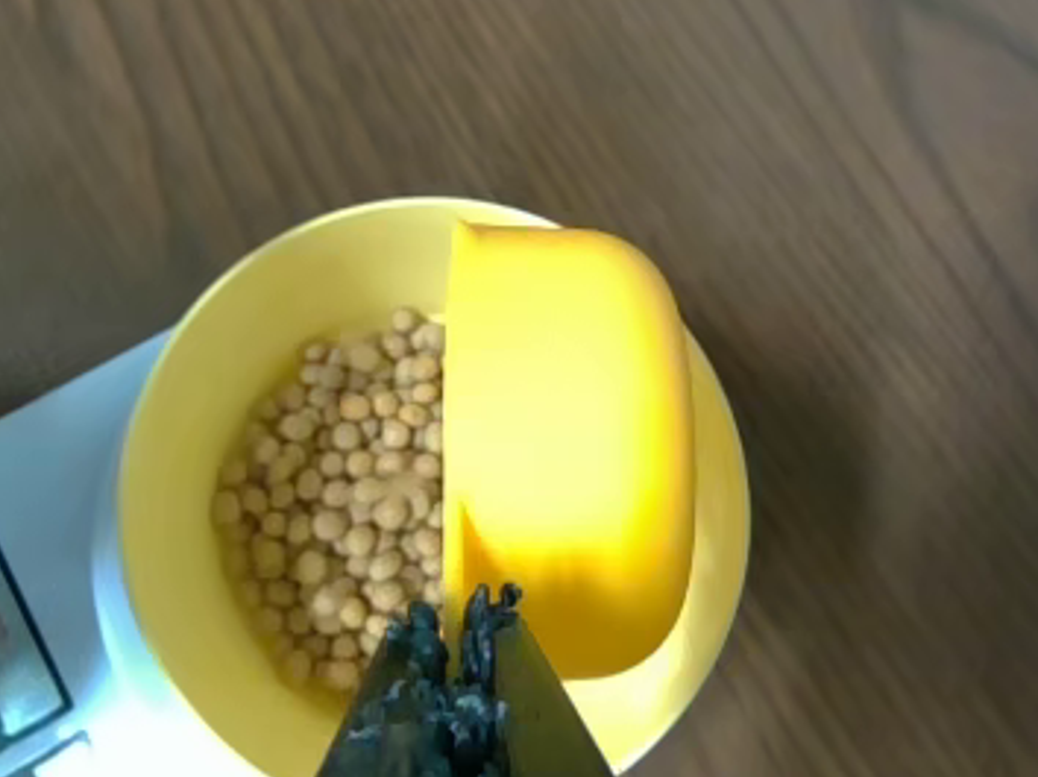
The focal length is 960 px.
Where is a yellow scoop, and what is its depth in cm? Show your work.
Location: (567, 520)
Endpoints: (447, 451), (693, 451)
Size in the image = 693 - 447 = 246 px
Actual size ≈ 3.0 cm
Distance from the camera = focal length * actual size / size in the image = 960 * 3.0 / 246 = 11.7 cm
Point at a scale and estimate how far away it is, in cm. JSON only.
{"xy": [27, 769], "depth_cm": 22.5}
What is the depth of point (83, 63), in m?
0.30
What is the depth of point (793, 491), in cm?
26.9
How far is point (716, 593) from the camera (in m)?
0.18
